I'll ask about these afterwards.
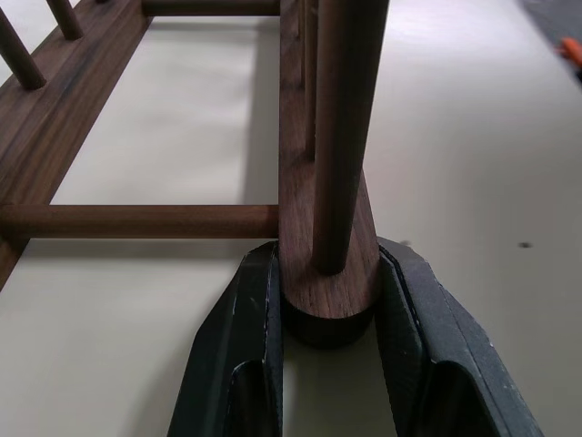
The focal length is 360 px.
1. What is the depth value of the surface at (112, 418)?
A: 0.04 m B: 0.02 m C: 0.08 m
C: 0.08 m
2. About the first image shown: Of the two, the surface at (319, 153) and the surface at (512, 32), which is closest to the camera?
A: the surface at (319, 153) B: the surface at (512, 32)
A: the surface at (319, 153)
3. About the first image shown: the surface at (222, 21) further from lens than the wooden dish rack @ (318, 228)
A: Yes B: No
A: Yes
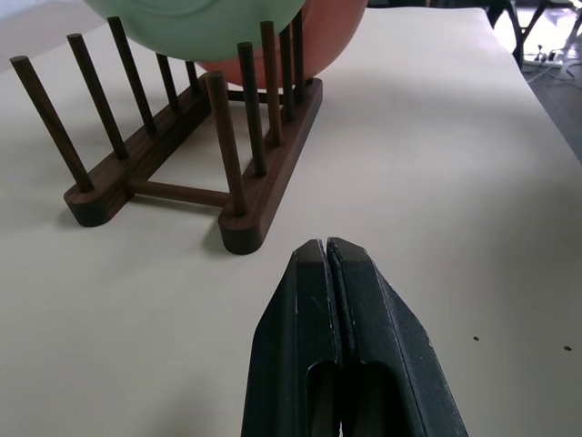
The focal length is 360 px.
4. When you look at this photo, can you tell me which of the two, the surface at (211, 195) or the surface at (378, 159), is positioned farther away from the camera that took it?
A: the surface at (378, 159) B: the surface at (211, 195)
A: the surface at (378, 159)
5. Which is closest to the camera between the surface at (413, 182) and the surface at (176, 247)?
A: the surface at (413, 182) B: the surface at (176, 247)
B: the surface at (176, 247)
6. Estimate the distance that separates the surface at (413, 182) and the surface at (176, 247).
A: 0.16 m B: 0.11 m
A: 0.16 m
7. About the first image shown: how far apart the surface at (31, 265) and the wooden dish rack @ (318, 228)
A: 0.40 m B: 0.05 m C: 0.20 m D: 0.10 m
D: 0.10 m
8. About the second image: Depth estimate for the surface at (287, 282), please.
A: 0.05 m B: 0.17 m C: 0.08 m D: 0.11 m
C: 0.08 m
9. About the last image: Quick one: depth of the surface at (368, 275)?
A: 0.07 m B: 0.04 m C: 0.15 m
A: 0.07 m
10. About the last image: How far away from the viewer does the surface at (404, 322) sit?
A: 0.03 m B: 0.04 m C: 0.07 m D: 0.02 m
C: 0.07 m
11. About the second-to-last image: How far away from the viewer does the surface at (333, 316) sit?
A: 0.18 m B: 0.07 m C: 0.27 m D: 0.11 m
B: 0.07 m
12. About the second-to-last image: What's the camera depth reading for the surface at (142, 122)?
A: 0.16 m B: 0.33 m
A: 0.16 m
